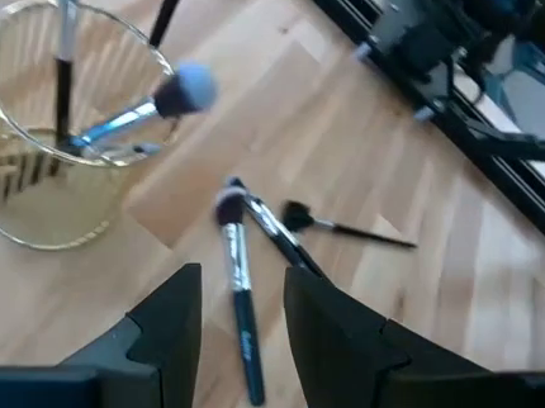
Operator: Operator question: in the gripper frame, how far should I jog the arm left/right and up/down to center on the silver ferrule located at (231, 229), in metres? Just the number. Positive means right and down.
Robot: [0.002, 0.051]
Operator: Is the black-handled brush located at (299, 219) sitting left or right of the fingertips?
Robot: right
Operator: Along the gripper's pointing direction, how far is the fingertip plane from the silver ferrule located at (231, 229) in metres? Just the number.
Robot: 0.166
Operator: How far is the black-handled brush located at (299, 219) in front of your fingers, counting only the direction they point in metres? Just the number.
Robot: 0.209
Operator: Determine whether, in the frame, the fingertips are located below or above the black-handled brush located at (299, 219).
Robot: below
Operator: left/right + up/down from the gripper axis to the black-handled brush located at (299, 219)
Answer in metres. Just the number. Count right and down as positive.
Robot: [0.057, 0.059]
